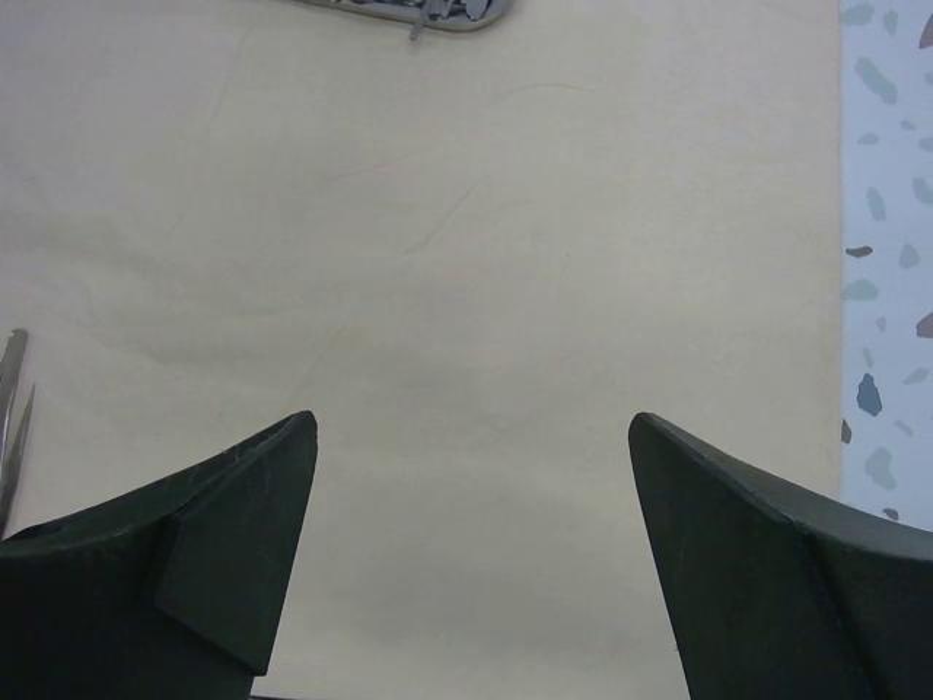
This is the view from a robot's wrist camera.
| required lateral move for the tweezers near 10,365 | Left. |
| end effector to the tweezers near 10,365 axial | 11.5 centimetres. |
